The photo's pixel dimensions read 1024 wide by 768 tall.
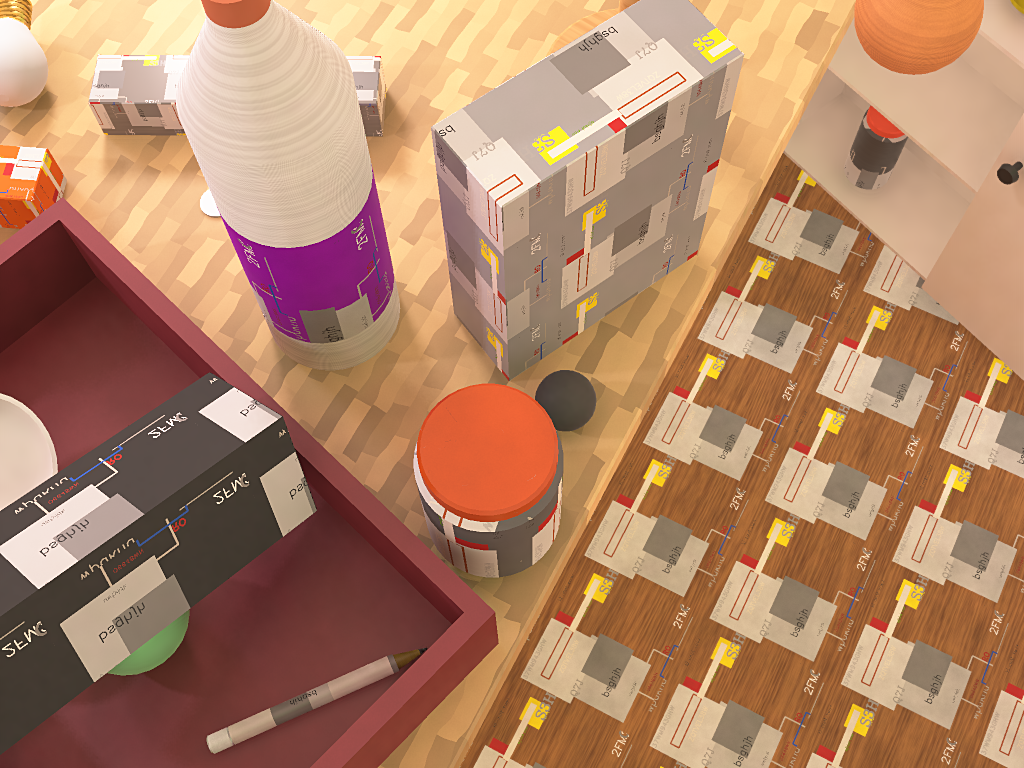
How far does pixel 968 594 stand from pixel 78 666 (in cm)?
137.9

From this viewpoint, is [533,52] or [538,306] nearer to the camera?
[538,306]

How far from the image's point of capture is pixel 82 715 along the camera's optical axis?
2.330 ft

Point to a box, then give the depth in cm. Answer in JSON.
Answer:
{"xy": [583, 177], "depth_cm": 63.9}

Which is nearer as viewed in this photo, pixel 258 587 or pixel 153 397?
pixel 258 587

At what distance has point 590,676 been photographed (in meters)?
1.654

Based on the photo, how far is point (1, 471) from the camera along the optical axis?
2.400 feet

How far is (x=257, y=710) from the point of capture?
71.0cm

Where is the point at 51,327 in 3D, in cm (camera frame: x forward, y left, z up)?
(81.5, 30.5, 3.7)

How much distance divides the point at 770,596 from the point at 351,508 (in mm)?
1113

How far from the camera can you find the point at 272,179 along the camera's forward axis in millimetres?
603

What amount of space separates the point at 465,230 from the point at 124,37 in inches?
15.49

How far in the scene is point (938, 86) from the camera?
1747 mm

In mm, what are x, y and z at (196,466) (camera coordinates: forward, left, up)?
(629, 161, -42)

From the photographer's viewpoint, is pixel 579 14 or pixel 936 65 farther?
pixel 579 14

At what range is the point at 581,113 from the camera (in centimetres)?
63.1

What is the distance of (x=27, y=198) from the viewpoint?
0.814 metres

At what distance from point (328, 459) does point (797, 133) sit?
58.94 inches

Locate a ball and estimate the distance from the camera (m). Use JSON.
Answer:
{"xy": [567, 399], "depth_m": 0.750}
